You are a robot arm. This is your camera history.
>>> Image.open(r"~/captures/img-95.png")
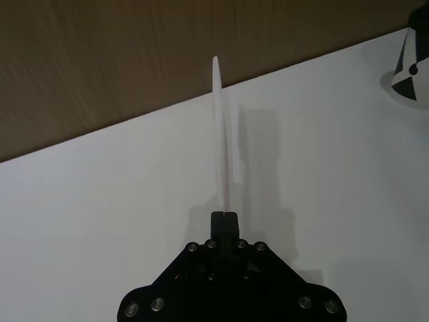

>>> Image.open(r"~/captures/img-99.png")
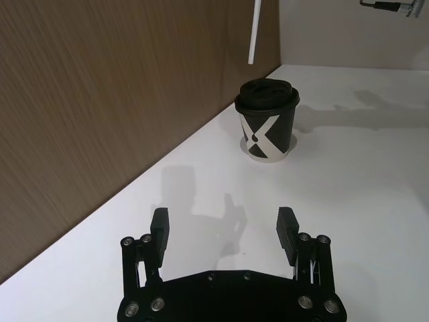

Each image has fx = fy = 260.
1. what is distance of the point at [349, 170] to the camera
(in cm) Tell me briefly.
Roughly 37 centimeters from the viewpoint.
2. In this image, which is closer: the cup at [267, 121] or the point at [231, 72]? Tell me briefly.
That's the cup at [267, 121].
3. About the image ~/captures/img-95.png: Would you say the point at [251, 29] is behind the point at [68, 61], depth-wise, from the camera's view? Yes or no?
yes
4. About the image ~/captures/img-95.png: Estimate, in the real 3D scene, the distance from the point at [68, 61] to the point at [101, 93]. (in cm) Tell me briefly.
My estimate is 5 centimeters.
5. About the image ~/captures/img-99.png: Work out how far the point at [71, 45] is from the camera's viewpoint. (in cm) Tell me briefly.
Its depth is about 31 centimeters.
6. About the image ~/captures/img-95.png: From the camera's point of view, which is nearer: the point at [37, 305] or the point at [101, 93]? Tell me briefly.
The point at [37, 305] is closer to the camera.
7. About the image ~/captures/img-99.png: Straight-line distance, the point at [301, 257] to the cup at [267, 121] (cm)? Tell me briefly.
Around 24 centimeters.
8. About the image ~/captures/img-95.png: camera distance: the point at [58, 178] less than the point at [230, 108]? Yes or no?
yes
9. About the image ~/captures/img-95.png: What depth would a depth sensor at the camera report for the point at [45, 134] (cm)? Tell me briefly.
That's 32 centimeters.
